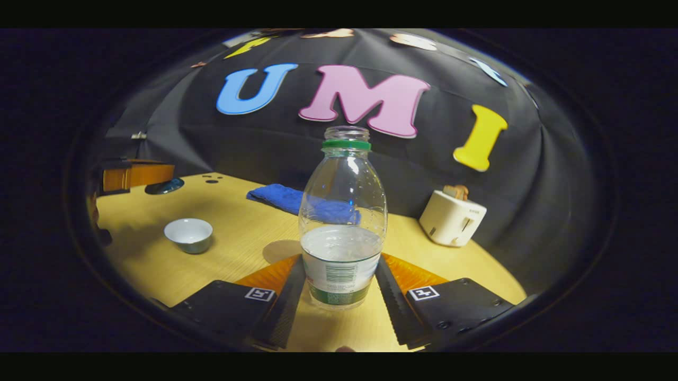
Prompt: Give your best guess for how wide the bottle is. (Unit: centimetres) Reply in plain English.
Response: 6.0 centimetres

Prompt: Can you tell how far the bottle is from the camera? (Unit: centimetres) Reply in plain English.
Response: Depth: 9.9 centimetres.

